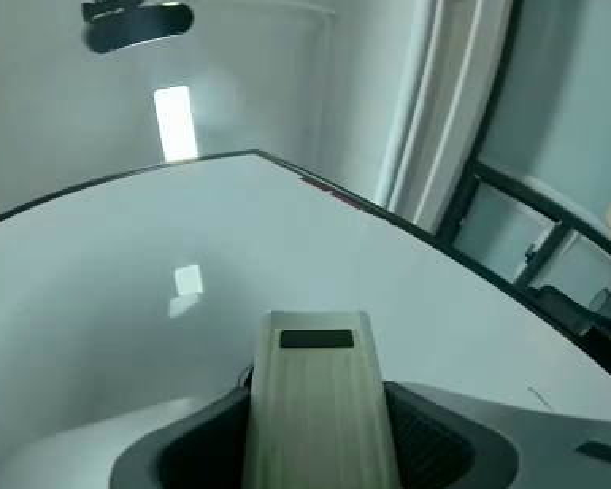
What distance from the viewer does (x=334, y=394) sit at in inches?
3.01

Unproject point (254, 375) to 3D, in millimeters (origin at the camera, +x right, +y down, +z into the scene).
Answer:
(-20, 50, 82)

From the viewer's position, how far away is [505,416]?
0.104 metres

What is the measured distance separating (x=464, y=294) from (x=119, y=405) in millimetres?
253

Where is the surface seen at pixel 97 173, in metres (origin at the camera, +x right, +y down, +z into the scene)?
(-1.234, -0.454, 1.171)

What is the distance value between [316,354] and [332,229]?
0.544 feet

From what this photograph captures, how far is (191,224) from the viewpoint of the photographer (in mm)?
220

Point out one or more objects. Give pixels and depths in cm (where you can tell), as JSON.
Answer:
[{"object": "cream eraser", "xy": [316, 459], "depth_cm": 6.0}, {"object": "whiteboard", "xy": [72, 334]}]

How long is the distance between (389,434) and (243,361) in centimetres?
8.2

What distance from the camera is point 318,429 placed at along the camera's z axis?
0.221ft

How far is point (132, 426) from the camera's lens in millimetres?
78

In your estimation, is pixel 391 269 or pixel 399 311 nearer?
pixel 399 311

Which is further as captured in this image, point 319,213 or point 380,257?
point 319,213

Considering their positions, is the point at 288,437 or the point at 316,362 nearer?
the point at 288,437

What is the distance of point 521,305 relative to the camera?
0.176m

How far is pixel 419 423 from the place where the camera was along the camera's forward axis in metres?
0.055

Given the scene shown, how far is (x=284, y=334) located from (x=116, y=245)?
185 mm

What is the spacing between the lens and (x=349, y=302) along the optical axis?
0.530 ft
